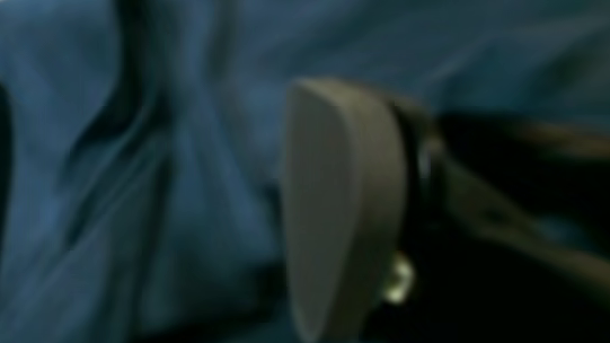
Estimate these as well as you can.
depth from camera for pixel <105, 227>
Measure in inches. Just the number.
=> 7.2
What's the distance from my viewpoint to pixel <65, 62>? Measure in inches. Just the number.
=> 7.3
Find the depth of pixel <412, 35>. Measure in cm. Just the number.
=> 23.7
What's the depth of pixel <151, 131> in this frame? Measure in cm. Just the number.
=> 19.4
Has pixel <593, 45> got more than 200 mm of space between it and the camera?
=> Yes.
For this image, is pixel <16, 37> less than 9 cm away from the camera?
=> No.
